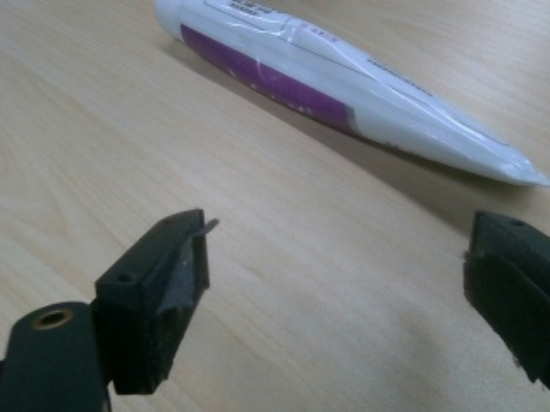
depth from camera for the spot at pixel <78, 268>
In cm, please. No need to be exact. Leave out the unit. 15
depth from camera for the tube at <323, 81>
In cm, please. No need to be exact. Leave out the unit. 15
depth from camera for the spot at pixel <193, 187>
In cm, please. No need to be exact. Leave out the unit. 16
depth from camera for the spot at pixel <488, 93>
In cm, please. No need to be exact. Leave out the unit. 18
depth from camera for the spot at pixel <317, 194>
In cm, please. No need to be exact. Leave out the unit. 16
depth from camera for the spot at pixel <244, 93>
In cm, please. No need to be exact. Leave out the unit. 19
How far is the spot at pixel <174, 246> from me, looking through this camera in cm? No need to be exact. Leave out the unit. 8
